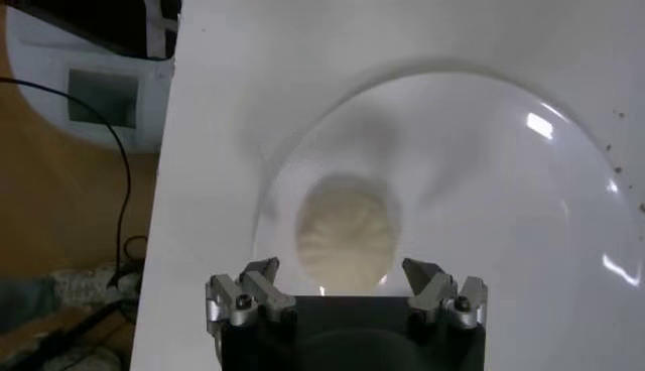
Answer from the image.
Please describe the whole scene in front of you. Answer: My open gripper is over a white table, facing a shiny white plate with a single pale, pleated bun on it. A few dark crumbs are scattered on the table to the right of the plate. Past the table's left edge there is a brown floor with a black cable, a pale object with a grey rectangle on it, and part of a person's foot.
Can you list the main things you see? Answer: I see a pale round bun with pleats, a white plate, a white table, my gripper's two fingers, a black cable and part of someone's shoe.
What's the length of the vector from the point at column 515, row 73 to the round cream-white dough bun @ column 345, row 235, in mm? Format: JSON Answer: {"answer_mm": 213}
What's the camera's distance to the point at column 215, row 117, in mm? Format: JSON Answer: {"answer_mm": 291}
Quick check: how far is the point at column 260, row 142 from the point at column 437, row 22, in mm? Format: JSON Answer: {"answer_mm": 191}
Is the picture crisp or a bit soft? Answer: It is a bit soft and grainy, with bright glare spots on the shiny plate.
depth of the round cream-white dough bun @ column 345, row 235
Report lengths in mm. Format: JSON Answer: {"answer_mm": 241}
